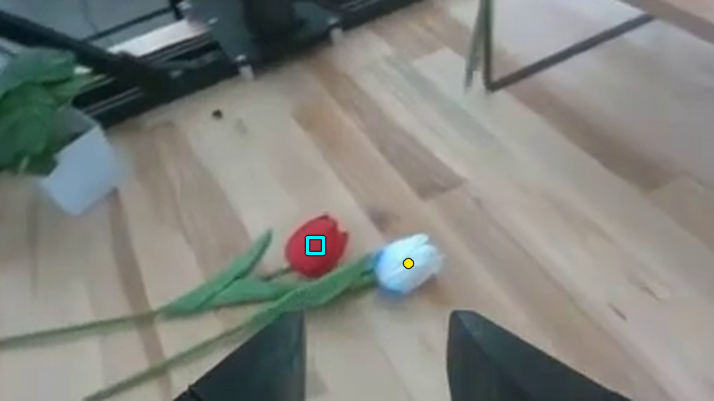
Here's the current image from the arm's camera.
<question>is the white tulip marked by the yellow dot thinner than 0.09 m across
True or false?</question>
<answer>True.</answer>
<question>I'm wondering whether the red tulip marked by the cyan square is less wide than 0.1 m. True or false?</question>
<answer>True.</answer>
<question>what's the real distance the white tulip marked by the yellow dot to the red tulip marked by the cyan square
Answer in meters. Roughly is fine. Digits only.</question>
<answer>0.07</answer>
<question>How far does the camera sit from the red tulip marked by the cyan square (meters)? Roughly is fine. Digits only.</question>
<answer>0.46</answer>
